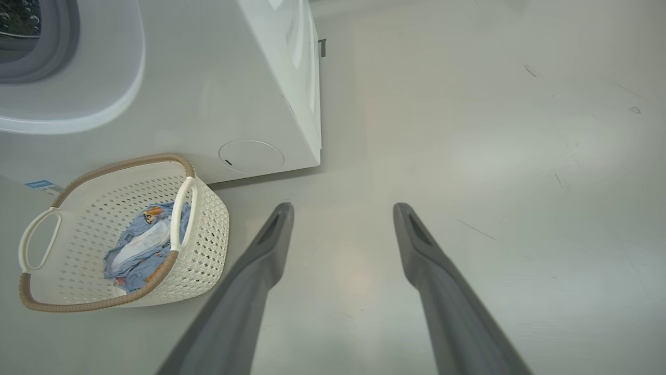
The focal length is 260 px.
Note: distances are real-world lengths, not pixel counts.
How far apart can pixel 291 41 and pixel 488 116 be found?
0.398m

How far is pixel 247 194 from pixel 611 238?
60.4 cm

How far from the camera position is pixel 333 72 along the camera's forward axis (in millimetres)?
651

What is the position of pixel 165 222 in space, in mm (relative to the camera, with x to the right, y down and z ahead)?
(-332, 73, 505)

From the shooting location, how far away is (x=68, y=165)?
422 millimetres

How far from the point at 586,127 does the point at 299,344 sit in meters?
0.620

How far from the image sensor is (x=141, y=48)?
0.856 ft

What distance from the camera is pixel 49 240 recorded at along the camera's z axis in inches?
15.88

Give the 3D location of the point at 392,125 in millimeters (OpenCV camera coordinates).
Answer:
(128, -127, 531)

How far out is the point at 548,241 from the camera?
365mm

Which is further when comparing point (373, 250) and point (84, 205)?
point (84, 205)

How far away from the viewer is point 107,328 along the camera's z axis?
0.441 m

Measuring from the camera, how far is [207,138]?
39.0 cm

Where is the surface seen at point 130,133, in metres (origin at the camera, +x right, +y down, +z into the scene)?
(-0.295, -0.079, 0.365)

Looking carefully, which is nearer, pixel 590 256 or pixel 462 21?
pixel 590 256

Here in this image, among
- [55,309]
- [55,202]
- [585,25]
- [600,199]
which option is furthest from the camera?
[585,25]

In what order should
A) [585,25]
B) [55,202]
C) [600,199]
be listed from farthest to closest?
[585,25], [55,202], [600,199]

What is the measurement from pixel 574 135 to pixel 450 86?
246 mm

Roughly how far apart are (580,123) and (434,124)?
0.262m

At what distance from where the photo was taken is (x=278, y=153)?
438mm

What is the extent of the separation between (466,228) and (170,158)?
1.588ft

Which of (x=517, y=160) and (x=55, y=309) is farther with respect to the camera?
(x=517, y=160)

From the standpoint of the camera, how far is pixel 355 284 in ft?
1.288
